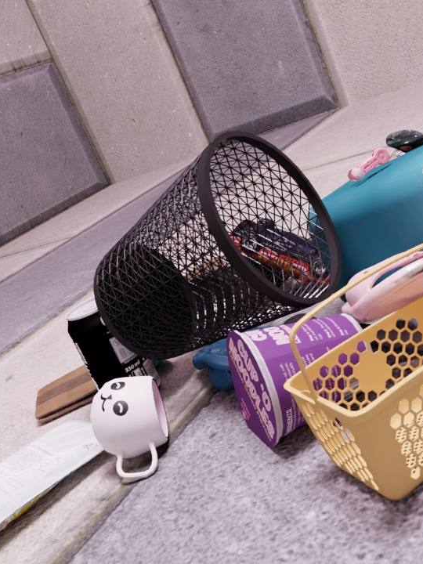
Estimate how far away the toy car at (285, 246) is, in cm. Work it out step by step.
Edges: (230, 232), (327, 283)
Actual span ≈ 16.4 cm
Span in the image = √((327 − 230)² + (283 − 232)²) = 110 px
Focal length ≈ 720 px
Depth = focal length × actual span / span in the image = 720 × 16.4 / 110 = 107.3 cm
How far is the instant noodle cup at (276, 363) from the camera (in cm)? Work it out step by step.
Edges: (228, 333), (358, 332)
Actual span ≈ 13.4 cm
Span in the image = √((358 − 228)² + (333 − 332)²) = 130 px
Depth = focal length × actual span / span in the image = 720 × 13.4 / 130 = 74.2 cm
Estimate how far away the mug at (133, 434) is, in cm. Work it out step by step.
Edges: (129, 376), (129, 481)
Actual span ≈ 11.7 cm
Span in the image = 481 − 376 = 105 px
Depth = focal length × actual span / span in the image = 720 × 11.7 / 105 = 80.2 cm
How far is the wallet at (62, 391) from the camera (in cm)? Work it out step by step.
Edges: (35, 417), (96, 384)
Actual span ≈ 10.2 cm
Span in the image = √((96 − 35)² + (417 − 384)²) = 69 px
Depth = focal length × actual span / span in the image = 720 × 10.2 / 69 = 106.4 cm
